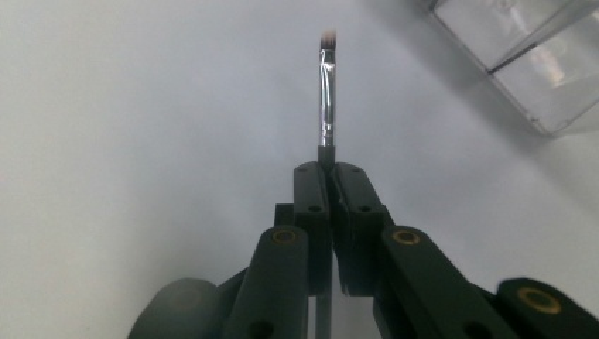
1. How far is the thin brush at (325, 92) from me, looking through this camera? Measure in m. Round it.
Approximately 0.15 m
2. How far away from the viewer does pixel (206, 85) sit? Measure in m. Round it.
Approximately 0.15 m
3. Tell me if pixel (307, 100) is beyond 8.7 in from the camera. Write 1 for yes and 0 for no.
0
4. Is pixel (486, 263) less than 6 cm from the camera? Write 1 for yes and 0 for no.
0
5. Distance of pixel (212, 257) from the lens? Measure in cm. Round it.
Approximately 15 cm
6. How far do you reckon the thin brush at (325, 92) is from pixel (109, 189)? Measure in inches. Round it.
Approximately 5 in
